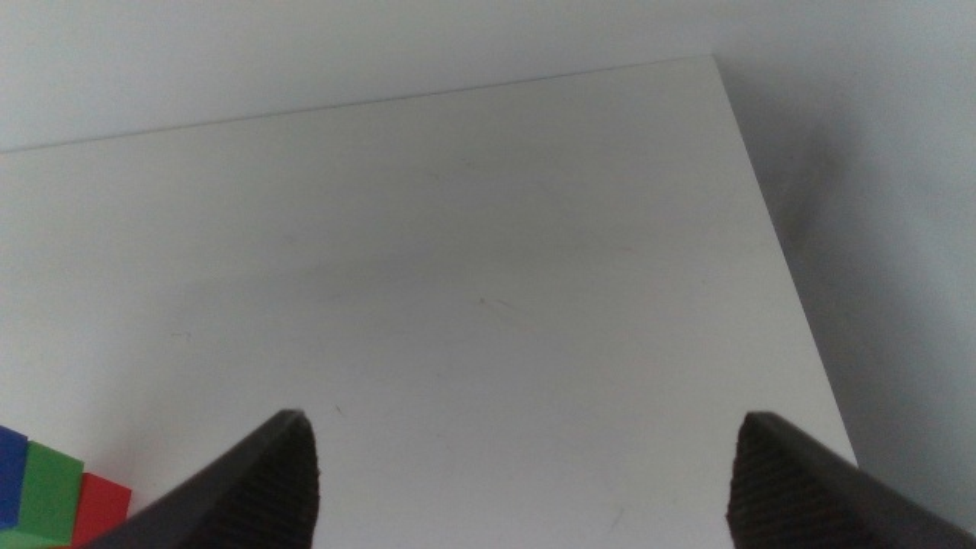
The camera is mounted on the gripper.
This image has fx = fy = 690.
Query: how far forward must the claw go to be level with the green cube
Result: approximately 22.9 centimeters
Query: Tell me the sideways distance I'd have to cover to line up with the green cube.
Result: left by 25.5 centimeters
